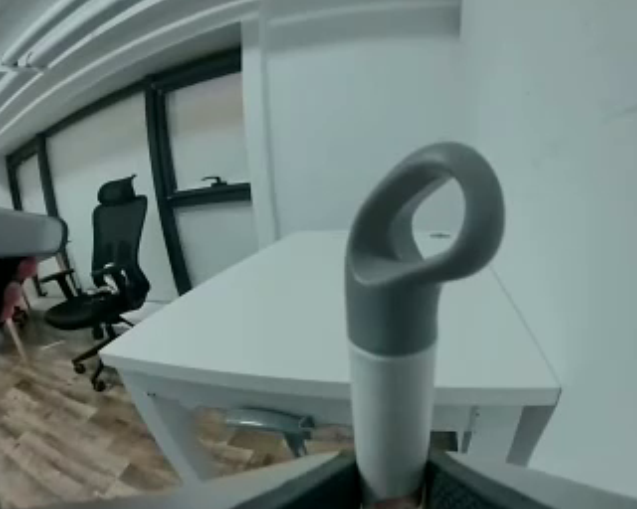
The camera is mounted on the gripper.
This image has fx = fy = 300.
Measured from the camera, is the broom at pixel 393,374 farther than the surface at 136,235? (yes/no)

No.

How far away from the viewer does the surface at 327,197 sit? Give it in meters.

1.583m.

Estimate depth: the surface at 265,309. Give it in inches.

19.0in.

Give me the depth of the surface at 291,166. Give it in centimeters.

160.6cm.

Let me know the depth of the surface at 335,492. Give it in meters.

0.079m.

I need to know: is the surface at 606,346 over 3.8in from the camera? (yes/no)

Yes.

